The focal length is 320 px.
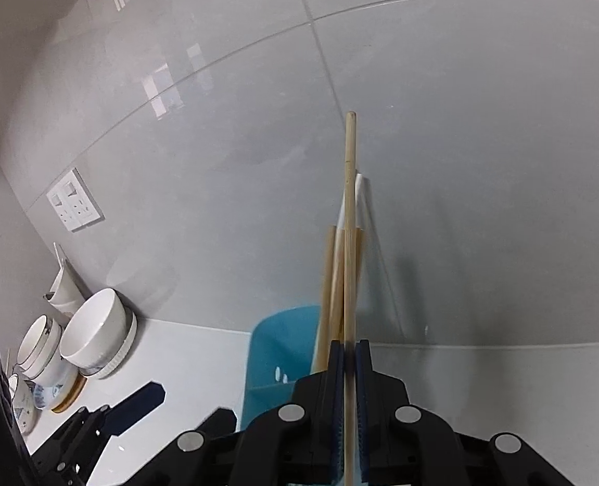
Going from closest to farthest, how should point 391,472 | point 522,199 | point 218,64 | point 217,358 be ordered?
point 391,472 → point 522,199 → point 218,64 → point 217,358

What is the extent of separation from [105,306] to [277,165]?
19.47 inches

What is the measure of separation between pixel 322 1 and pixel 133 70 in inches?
7.08

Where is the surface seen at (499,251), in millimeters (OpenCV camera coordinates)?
(153, 4, 213)

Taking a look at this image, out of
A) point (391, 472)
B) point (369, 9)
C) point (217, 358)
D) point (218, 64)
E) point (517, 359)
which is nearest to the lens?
point (391, 472)

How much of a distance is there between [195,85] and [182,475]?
0.250 m

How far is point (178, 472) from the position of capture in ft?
0.173

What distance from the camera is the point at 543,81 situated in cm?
12.9

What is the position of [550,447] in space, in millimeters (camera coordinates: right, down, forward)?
(218, 181, 174)

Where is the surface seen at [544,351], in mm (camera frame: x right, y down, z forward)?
(253, 110, 249)

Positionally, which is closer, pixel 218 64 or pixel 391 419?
pixel 391 419

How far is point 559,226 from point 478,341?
160 millimetres

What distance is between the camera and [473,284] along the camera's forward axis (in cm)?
24.4

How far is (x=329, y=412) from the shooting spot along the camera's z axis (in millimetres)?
76

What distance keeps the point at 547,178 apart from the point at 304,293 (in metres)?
0.254

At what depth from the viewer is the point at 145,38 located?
0.206 metres

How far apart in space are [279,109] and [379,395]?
0.642ft

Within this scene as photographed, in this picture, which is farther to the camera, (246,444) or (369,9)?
(369,9)

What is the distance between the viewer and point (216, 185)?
11.16 inches

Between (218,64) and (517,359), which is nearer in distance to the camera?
(218,64)

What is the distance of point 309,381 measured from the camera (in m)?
0.092

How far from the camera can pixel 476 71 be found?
146mm

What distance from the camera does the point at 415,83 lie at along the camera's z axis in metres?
0.168
